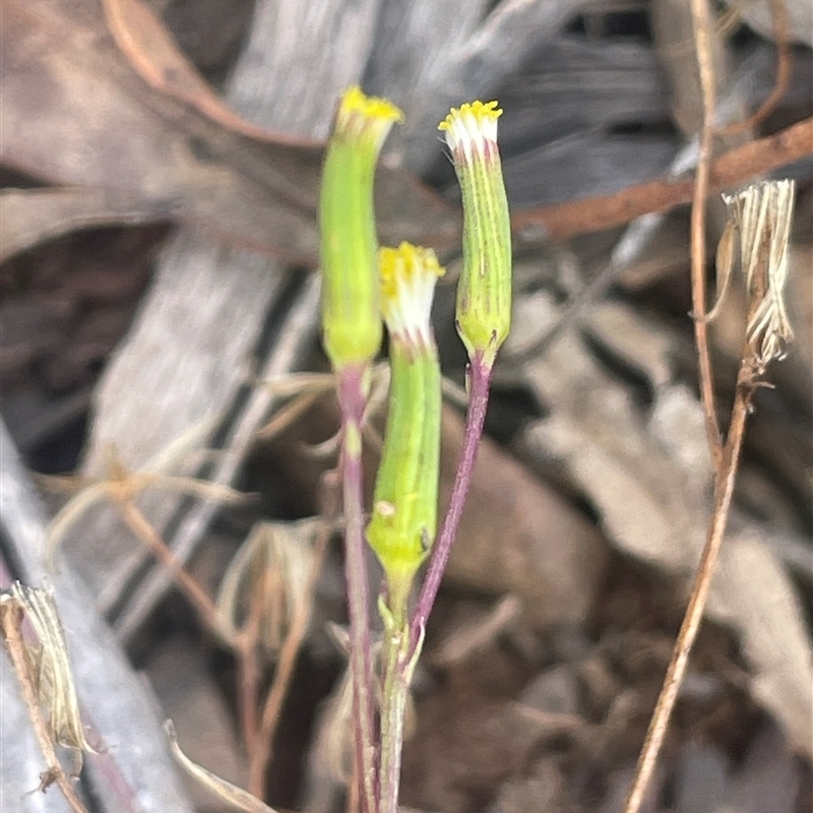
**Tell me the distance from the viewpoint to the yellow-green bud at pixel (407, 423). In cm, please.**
It's about 4.6 centimeters away.

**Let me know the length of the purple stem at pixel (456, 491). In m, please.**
Around 0.010 meters long.

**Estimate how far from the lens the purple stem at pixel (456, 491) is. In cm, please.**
Approximately 4.6 centimeters.

